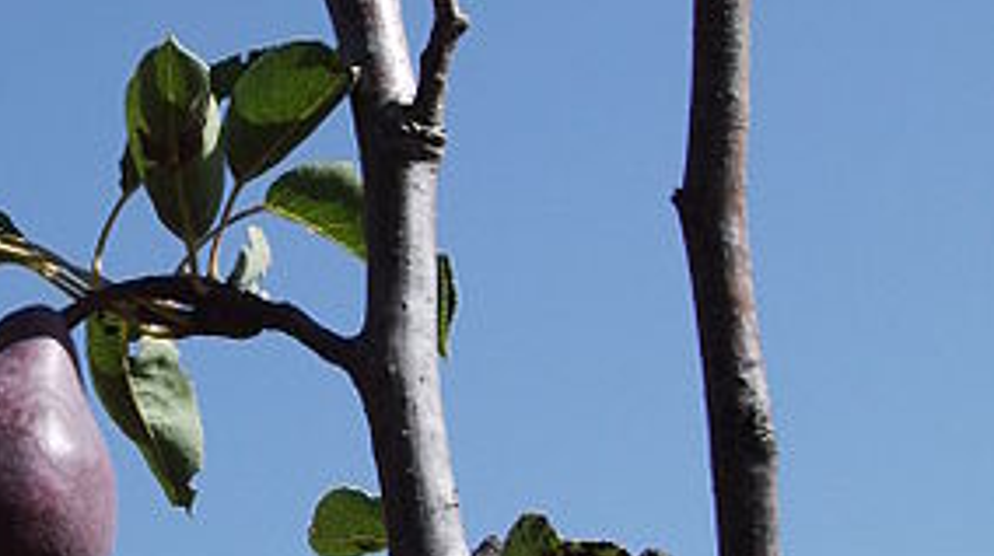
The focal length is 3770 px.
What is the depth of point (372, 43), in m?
0.952
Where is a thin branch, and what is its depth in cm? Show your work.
Location: (211, 312)
Edge pixels: (85, 291), (355, 344)
Size in pixels = √((355 − 85)² + (344 − 291)²) = 275 px
True size ≈ 6.9 cm
Depth = focal length × true size ÷ size in pixels = 3770 × 6.9 ÷ 275 = 94.6 cm
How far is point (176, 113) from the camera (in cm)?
102.0
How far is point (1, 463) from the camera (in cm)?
92.8
